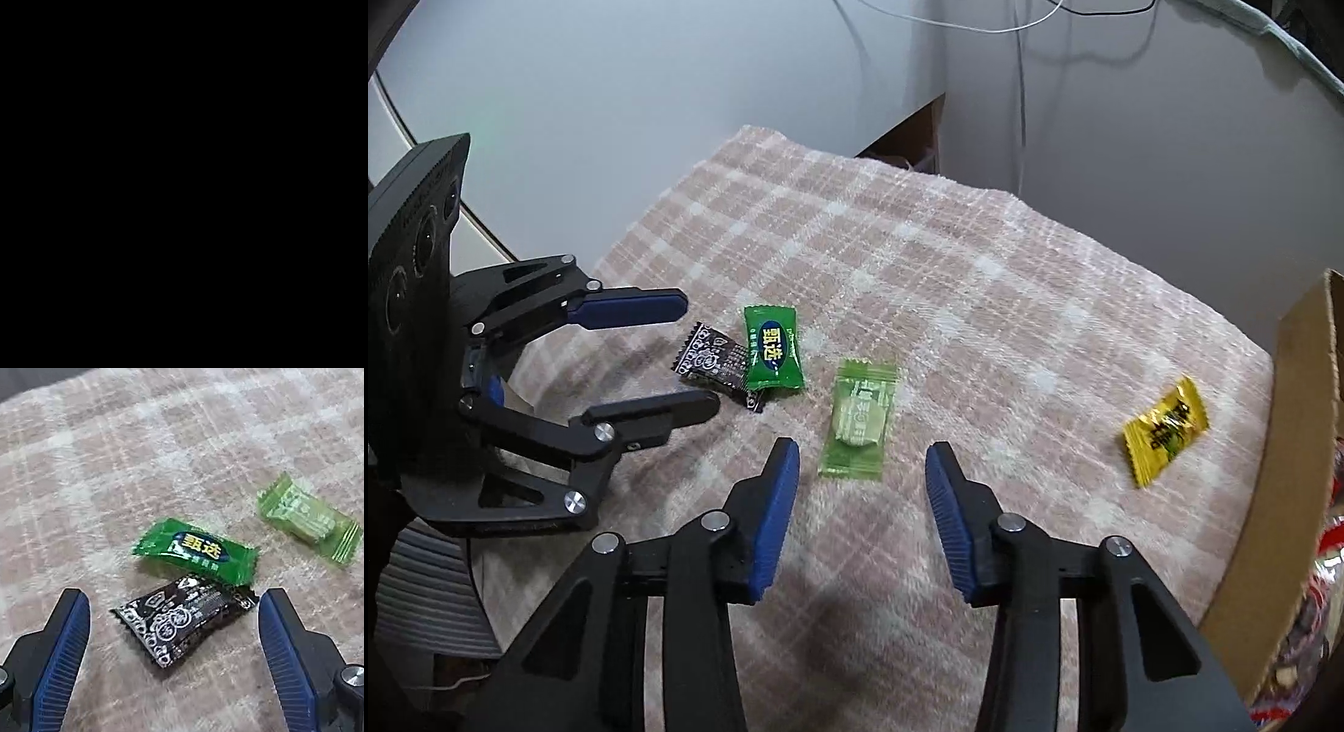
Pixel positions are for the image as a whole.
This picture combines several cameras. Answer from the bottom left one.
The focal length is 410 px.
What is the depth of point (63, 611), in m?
0.11
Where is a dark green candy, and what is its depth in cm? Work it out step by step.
Position in the image: (196, 553)
Edge pixels: (144, 533), (255, 569)
Apparent span = sqrt((255 - 144)^2 + (569 - 533)^2) = 117 px
True span: about 4.6 cm
Depth = focal length * true span / apparent span = 410 * 4.6 / 117 = 16.1 cm
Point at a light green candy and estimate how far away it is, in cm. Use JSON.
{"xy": [309, 520], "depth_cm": 16.8}
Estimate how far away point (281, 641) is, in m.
0.10
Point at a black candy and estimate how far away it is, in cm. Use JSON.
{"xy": [183, 626], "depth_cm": 13.4}
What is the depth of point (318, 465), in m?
0.19
